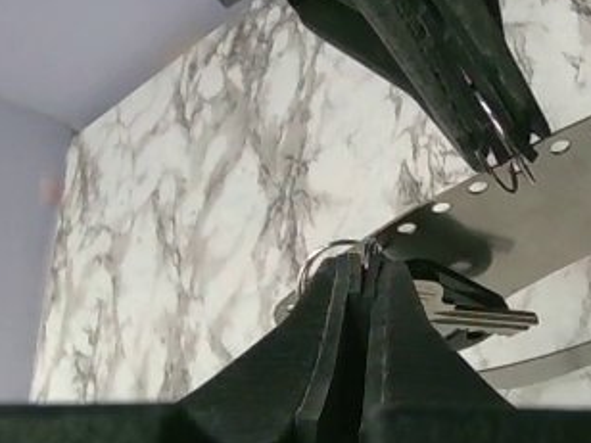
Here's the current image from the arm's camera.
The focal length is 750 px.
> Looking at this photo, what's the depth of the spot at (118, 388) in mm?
724 mm.
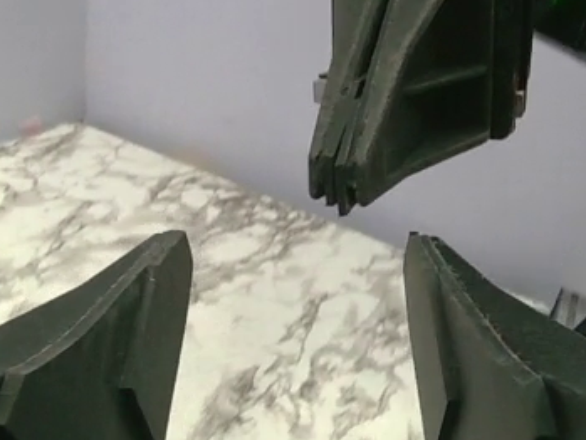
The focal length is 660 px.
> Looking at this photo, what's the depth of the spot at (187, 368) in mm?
588 mm.
